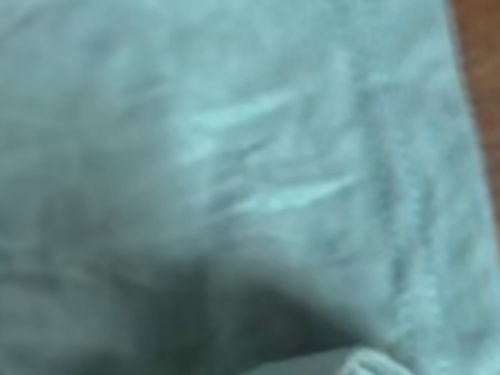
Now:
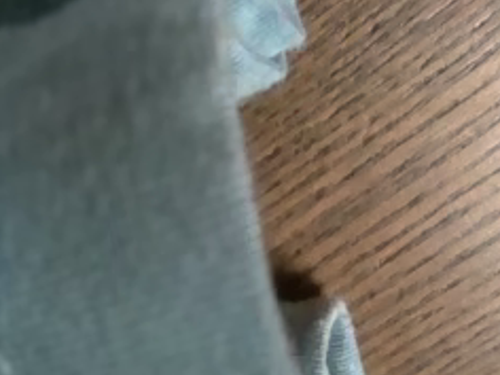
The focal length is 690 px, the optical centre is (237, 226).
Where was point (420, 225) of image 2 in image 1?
out of view
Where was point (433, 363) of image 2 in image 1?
out of view
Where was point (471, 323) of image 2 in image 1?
out of view
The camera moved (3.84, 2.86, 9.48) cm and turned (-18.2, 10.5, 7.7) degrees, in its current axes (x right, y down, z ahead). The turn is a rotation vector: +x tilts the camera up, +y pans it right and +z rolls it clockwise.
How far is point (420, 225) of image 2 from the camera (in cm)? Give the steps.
Same point in image 1: out of view, so can't triangulate
Depth ≈ 8.4 cm
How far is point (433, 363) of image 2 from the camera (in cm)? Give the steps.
Same point in image 1: out of view, so can't triangulate
Depth ≈ 9.2 cm
